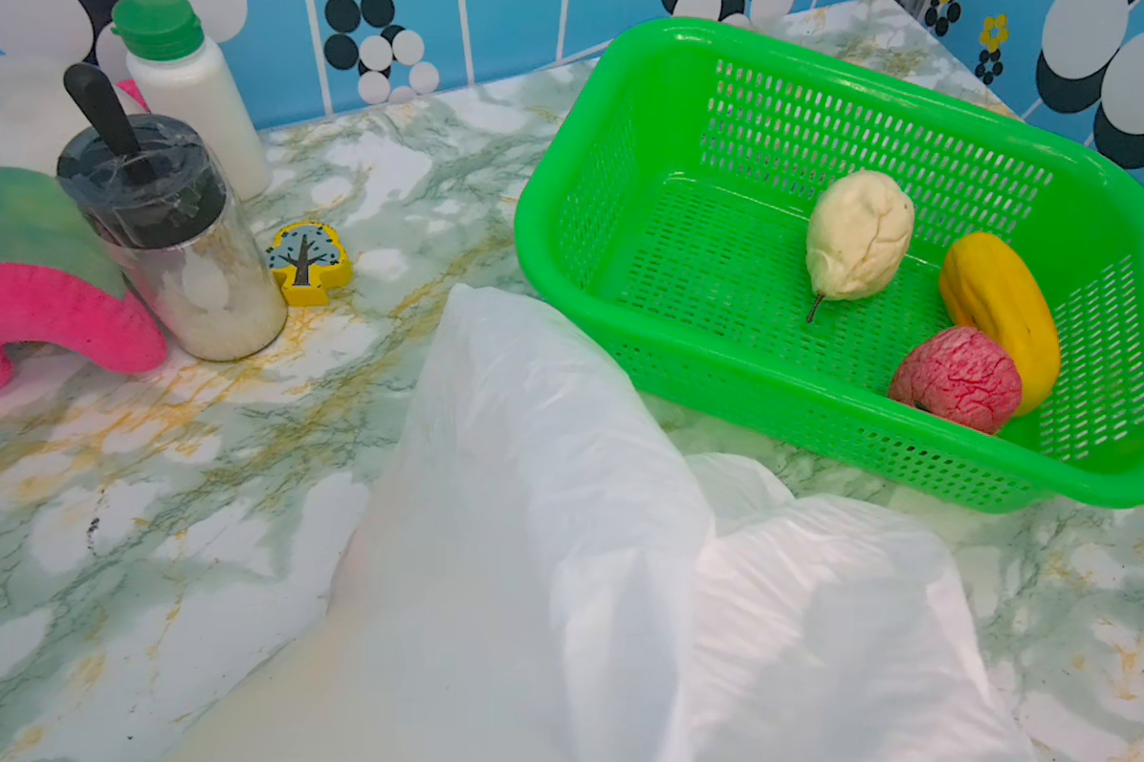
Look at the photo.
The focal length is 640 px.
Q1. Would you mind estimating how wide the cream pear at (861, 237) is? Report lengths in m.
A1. Approximately 0.066 meters.

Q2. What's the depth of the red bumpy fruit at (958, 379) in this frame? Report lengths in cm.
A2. It's roughly 37.4 centimeters from the lens.

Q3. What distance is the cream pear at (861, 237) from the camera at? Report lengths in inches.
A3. The camera is 16.8 inches from the cream pear at (861, 237).

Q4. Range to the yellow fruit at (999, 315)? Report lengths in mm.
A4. It's roughly 424 millimeters from the lens.

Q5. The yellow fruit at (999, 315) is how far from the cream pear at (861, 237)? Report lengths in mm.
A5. About 102 millimeters.

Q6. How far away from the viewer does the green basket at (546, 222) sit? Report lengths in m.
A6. Close to 0.346 meters.

